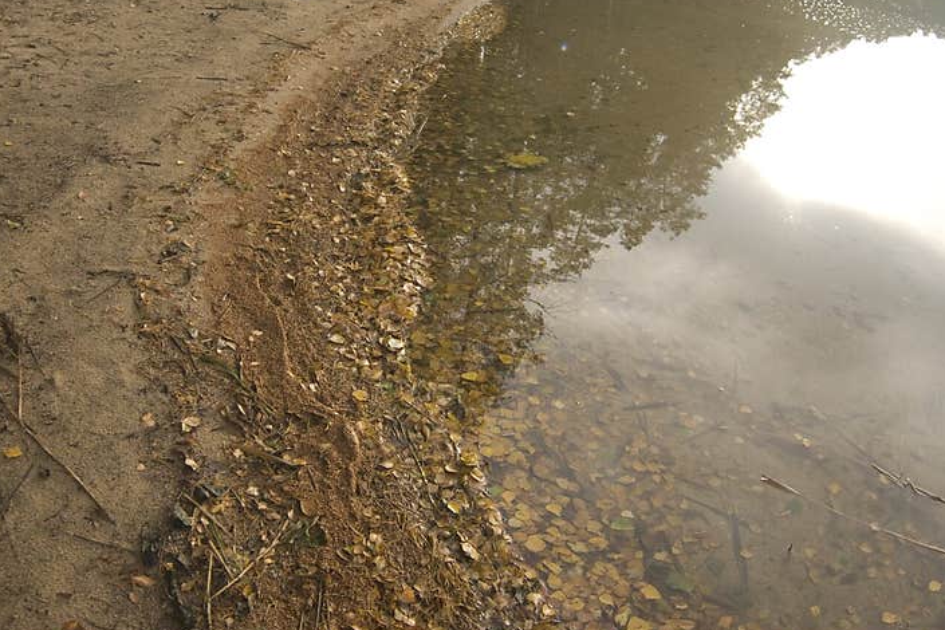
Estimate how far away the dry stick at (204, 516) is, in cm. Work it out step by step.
Edges: (185, 493), (228, 538)
True size: about 36.7 cm
Apparent size = sqrt((228 - 185)^2 + (538 - 493)^2) = 62 px
Focal length: about 750 px
Depth = focal length * true size / apparent size = 750 * 36.7 / 62 = 444.0 cm
